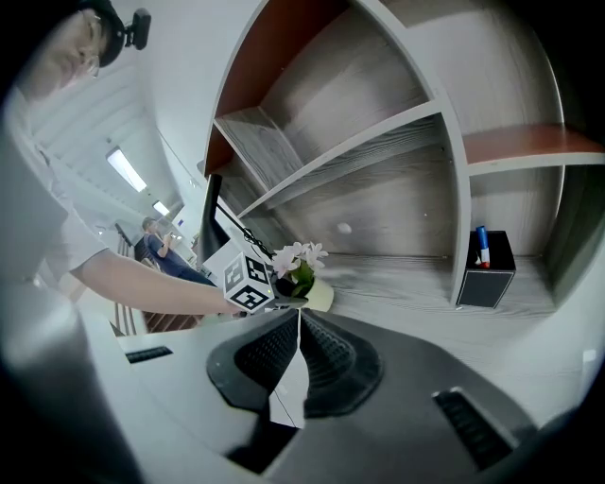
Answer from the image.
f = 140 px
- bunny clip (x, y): no bunny clip visible
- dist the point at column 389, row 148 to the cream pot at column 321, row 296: 360 millimetres
